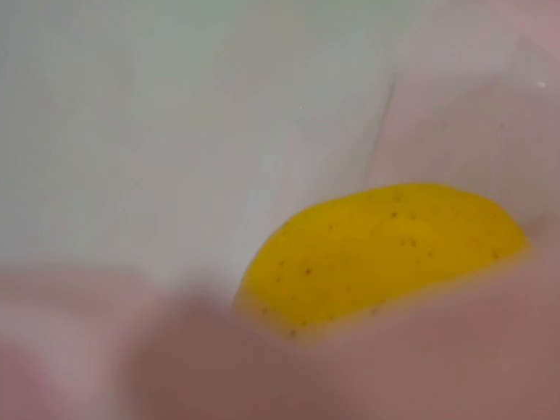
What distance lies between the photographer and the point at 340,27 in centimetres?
18.8

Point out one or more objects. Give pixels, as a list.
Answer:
- round yellow speckled fruit (385, 255)

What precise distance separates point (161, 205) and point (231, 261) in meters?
0.062

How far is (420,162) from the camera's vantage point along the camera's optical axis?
0.153 m

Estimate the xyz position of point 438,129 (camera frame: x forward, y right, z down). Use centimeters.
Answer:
(14.9, 5.1, -2.4)

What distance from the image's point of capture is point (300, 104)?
19.9 centimetres

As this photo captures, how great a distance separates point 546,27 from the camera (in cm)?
12.6

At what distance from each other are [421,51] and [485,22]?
0.96 inches

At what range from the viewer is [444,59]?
0.151 m

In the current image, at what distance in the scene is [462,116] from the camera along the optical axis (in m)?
0.143

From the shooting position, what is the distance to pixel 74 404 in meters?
0.214

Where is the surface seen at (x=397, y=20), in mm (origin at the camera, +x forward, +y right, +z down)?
(167, 42, -65)

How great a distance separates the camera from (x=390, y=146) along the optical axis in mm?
163

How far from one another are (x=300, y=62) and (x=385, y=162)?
0.212 ft
